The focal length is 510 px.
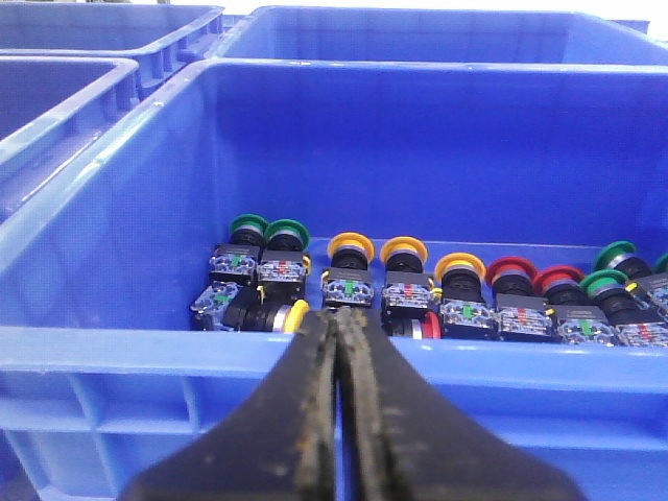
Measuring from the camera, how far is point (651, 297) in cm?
37.0

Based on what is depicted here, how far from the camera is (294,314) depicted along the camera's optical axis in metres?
0.350

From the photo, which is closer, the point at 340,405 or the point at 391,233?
the point at 340,405

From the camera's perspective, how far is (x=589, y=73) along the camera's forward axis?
40.0cm

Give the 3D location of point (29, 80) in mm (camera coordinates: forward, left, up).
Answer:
(410, 243, 116)

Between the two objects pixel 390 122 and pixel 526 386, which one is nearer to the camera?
pixel 526 386

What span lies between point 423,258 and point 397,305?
3.01 inches

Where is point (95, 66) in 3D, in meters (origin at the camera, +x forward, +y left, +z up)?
(0.404, 0.187, 0.126)

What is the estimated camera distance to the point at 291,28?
2.259 feet

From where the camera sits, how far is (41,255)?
0.189m

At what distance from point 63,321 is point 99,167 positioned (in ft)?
0.237

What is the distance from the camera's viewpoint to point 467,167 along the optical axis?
1.442 feet

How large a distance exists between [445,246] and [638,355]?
0.334 m

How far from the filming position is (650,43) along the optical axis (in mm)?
521

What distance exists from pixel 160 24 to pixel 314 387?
708mm

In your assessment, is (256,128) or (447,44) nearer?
(256,128)

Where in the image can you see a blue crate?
[104,252]

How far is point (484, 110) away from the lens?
41.4 centimetres
